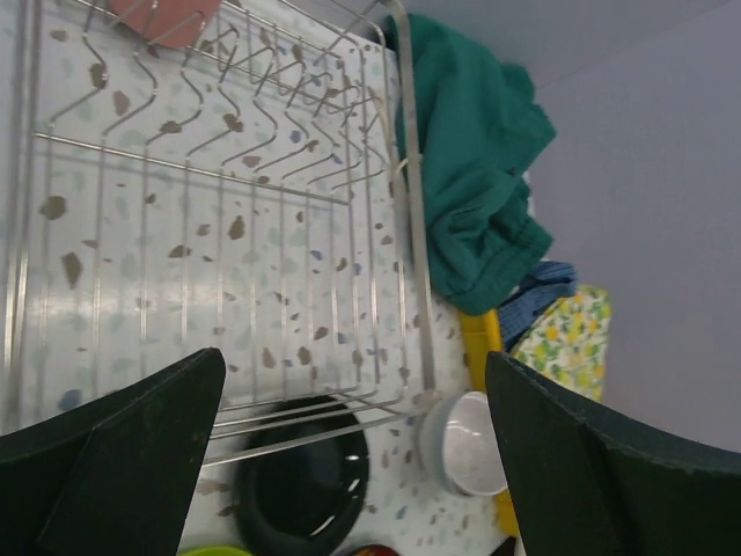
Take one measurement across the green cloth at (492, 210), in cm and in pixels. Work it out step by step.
Actual span: about 36.3 cm
Opposite edges: (479, 45), (500, 302)
Apparent span = sqrt((500 - 479)^2 + (302 - 45)^2) = 258 px
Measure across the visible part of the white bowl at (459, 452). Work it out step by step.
Actual span: about 10.6 cm
Opposite edges: (446, 399), (469, 494)
Apparent span = sqrt((469 - 446)^2 + (494 - 399)^2) = 98 px
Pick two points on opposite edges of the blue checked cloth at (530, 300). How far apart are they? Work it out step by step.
Actual span: about 13.0 cm
Opposite edges: (500, 327), (572, 265)
Apparent span = sqrt((572 - 500)^2 + (327 - 265)^2) = 95 px
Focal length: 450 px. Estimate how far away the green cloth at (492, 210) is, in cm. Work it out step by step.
Distance = focal length * actual span / apparent span = 450 * 36.3 / 258 = 63.3 cm
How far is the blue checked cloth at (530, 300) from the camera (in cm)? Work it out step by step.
Distance = focal length * actual span / apparent span = 450 * 13.0 / 95 = 61.6 cm
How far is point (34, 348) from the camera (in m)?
0.30
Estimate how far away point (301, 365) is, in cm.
44.6
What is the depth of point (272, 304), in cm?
43.1
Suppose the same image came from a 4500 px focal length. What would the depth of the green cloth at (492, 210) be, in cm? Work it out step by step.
Distance = focal length * actual span / apparent span = 4500 * 36.3 / 258 = 633.1 cm
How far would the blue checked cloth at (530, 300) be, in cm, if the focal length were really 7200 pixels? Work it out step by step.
Distance = focal length * actual span / apparent span = 7200 * 13.0 / 95 = 985.3 cm
